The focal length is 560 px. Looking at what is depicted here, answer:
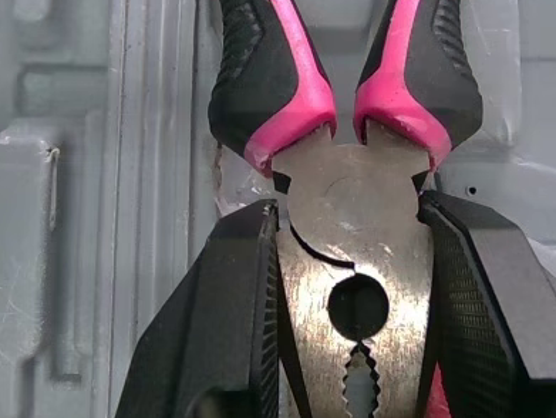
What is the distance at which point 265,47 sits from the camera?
0.094 m

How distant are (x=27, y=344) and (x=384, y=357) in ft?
0.292

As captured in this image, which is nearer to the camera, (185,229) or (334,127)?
(334,127)

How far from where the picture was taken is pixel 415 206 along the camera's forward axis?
8.9 centimetres

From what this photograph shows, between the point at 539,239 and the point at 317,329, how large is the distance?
7.5cm

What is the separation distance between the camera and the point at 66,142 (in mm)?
139

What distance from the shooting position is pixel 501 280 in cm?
6.8

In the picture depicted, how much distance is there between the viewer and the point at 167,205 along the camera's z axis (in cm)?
12.8

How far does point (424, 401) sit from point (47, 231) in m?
0.091

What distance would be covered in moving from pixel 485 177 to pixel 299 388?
7.6cm

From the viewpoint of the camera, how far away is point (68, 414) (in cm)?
13.5

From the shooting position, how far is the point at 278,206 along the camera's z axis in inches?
3.72

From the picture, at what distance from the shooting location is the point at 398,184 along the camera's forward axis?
90 mm

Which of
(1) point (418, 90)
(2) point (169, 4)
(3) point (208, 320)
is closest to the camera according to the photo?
(3) point (208, 320)

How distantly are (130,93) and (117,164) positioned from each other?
16mm

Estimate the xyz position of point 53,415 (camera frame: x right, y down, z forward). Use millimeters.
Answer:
(-53, 48, 135)

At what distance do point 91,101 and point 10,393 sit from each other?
0.235 ft

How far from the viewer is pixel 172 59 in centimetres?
12.4

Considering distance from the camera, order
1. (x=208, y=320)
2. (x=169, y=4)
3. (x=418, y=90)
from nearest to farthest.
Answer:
(x=208, y=320)
(x=418, y=90)
(x=169, y=4)

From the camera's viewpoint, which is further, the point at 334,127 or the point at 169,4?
the point at 169,4

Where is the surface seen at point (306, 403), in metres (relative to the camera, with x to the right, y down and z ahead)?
(0.004, 0.027, 0.081)

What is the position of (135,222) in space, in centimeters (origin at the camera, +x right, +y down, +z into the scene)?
(-3.2, 0.3, 12.8)

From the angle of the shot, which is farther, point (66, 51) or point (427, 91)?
point (66, 51)
